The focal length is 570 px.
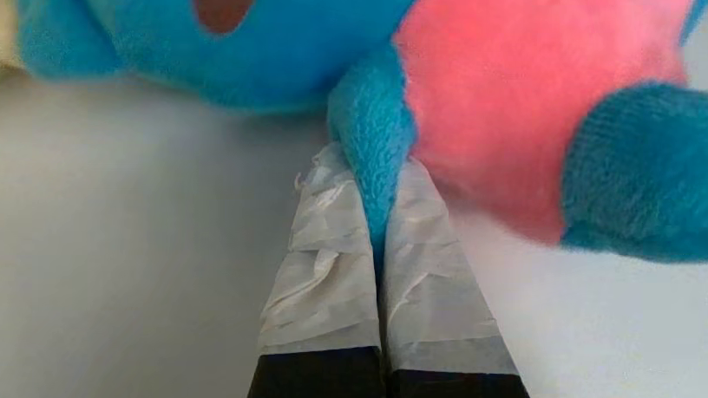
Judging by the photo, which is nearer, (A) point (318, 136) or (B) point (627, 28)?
(B) point (627, 28)

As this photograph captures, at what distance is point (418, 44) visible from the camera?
12.0 centimetres

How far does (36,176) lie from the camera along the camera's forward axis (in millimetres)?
155

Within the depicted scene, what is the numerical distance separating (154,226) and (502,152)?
0.094 m

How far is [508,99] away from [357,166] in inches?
1.37

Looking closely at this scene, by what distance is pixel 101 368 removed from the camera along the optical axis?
0.444 feet

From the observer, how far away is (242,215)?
0.161m

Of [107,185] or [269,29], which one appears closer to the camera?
[269,29]

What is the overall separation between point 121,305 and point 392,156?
8.2 cm

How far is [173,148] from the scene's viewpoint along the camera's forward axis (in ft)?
0.549

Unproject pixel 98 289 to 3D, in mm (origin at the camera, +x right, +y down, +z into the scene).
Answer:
(-66, 23, 144)

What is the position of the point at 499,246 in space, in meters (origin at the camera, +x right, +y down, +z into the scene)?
(0.041, 0.014, 0.170)

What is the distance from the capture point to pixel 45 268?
144mm

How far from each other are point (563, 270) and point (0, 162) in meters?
0.164

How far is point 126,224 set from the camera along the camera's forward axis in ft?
0.504

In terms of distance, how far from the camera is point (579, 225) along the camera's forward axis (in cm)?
12.6

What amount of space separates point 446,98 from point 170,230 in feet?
0.273

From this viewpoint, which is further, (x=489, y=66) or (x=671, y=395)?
(x=671, y=395)

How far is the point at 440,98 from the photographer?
12.1 centimetres

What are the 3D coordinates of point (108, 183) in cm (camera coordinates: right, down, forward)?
(-7.1, -0.5, 15.8)

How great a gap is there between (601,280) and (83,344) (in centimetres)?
14.2
